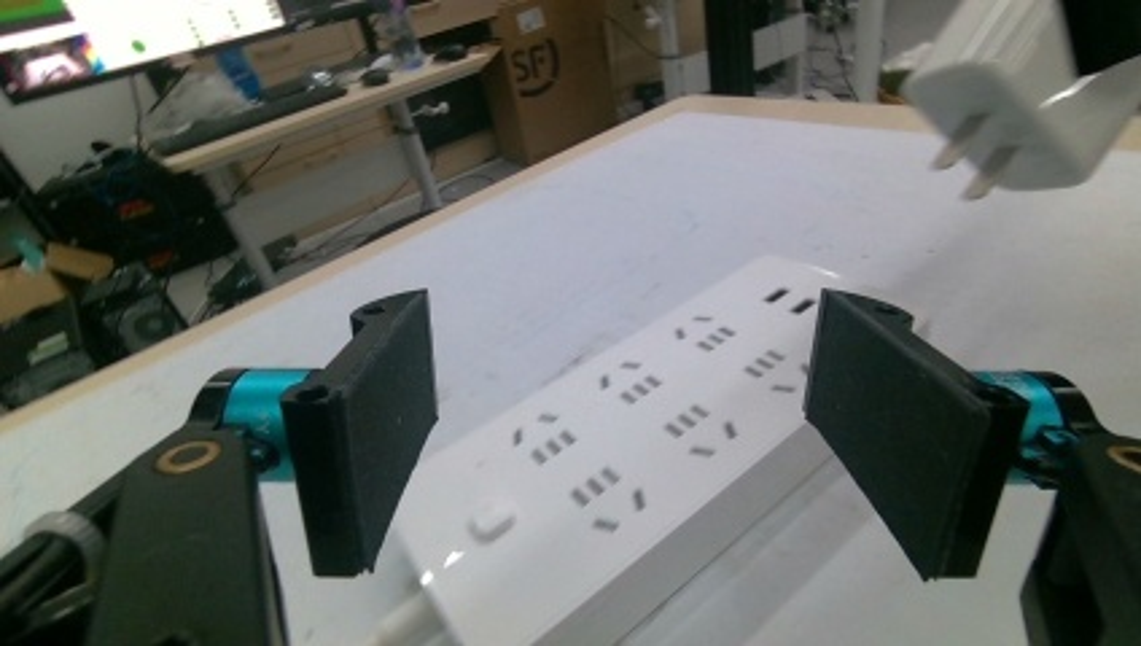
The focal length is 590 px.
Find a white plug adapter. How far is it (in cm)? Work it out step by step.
Location: (1032, 119)
Edges: (934, 46), (1098, 159)
Size in the image = sqrt((1098 - 934)^2 + (159 - 46)^2) = 199 px
Real size ≈ 4.8 cm
Depth = focal length * real size / size in the image = 590 * 4.8 / 199 = 14.2 cm
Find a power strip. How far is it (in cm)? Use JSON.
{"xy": [577, 507], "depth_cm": 18.8}
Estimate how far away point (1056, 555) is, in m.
0.068
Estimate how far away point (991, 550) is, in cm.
17.9
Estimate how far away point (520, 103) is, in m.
2.457
